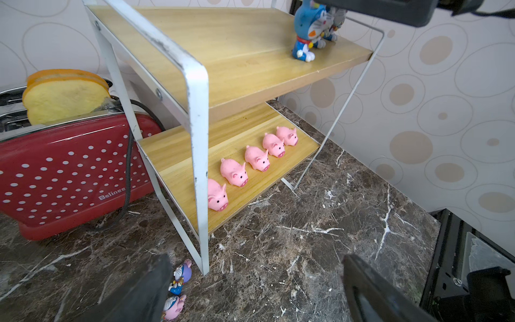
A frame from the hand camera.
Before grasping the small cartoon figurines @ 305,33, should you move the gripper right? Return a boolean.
true

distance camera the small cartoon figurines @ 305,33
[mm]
164 mm

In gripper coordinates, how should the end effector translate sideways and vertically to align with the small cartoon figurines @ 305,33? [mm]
right by 45 mm, up by 111 mm

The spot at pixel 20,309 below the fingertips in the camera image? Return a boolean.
true

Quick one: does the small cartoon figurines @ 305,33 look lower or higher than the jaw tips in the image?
higher

